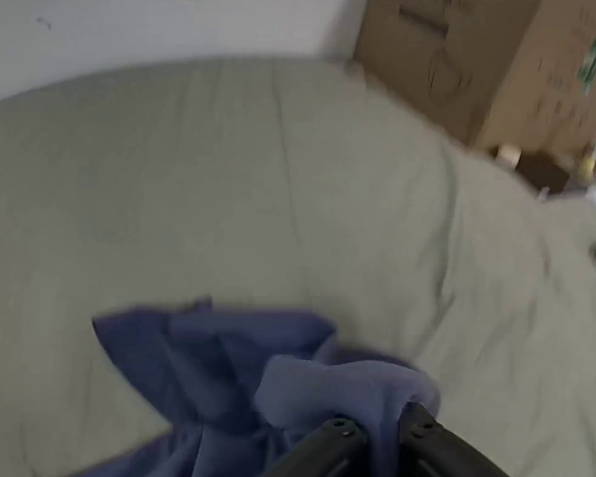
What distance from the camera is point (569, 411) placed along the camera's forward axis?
24.8 cm

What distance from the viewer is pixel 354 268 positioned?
1.231ft

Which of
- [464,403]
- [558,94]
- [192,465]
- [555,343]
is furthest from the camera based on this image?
[558,94]

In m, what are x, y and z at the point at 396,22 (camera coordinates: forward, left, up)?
(0.791, -0.229, 0.591)

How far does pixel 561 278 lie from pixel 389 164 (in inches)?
12.92

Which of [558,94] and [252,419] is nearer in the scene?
[252,419]

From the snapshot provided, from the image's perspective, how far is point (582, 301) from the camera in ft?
1.192

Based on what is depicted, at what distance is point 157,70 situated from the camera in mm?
782

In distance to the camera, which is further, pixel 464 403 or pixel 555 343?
pixel 555 343

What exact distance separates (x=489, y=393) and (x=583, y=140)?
0.909m

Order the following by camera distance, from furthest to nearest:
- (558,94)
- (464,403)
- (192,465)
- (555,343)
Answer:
(558,94) > (555,343) > (464,403) > (192,465)

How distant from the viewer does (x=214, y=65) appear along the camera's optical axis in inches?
32.45

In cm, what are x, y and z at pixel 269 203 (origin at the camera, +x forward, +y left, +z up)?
(44.2, 3.7, 4.5)

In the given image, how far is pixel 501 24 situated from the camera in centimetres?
49.3

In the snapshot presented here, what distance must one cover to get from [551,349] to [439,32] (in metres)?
0.702

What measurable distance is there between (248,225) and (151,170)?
0.618ft

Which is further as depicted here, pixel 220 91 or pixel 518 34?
pixel 220 91

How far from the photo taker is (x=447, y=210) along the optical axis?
1.547 feet

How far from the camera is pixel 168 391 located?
0.841ft

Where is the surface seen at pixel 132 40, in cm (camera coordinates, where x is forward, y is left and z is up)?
(79.1, 47.8, 52.5)

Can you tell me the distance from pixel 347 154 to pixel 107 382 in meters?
0.463

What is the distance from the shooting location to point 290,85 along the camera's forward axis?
757 mm

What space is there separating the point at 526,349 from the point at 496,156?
1.588ft
